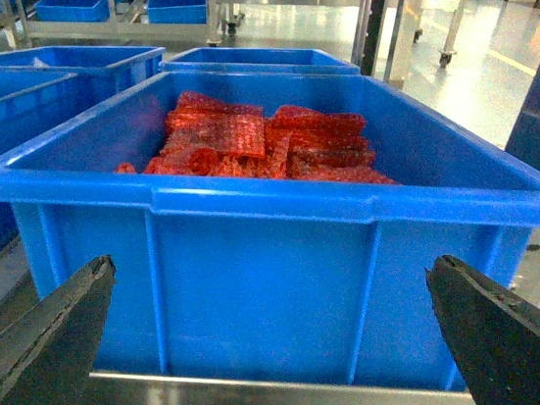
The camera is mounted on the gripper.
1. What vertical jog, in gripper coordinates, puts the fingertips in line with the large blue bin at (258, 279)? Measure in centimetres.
down: 11.4 centimetres
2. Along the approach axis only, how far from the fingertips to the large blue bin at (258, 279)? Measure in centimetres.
11.1 centimetres
